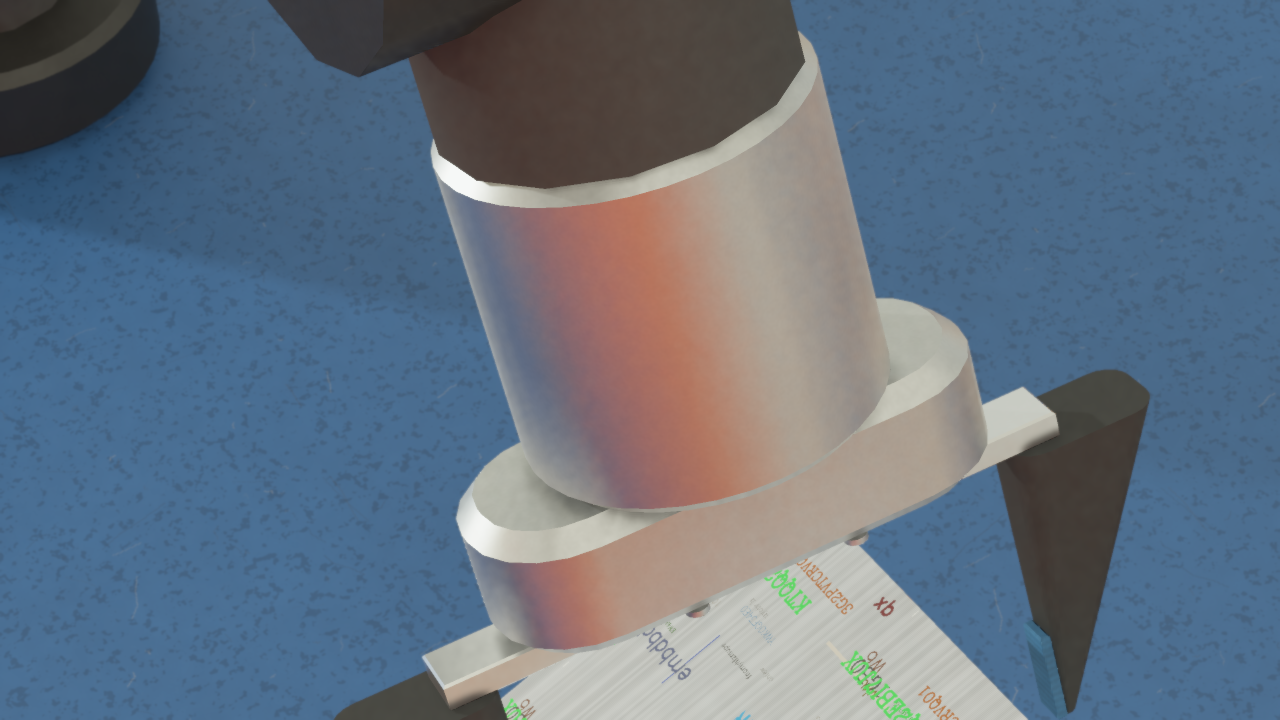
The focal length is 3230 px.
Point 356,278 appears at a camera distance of 103.0cm.
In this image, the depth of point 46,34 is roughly 106.8cm.
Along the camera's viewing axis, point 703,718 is 68.1cm out.
